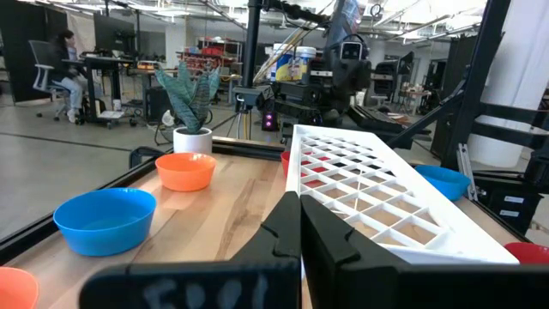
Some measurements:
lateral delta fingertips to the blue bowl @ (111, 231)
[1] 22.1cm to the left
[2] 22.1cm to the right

1

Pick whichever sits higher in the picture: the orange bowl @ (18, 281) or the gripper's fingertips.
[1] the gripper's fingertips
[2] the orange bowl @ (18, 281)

1

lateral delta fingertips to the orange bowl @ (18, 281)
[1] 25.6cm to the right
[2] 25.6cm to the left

2

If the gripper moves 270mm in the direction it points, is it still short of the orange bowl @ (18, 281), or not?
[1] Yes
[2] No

2

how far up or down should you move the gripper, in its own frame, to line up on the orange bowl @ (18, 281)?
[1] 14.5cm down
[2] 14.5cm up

1

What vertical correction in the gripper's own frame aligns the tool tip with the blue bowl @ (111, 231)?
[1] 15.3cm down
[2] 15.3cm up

1

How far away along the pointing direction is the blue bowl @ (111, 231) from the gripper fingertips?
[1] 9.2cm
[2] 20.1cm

2

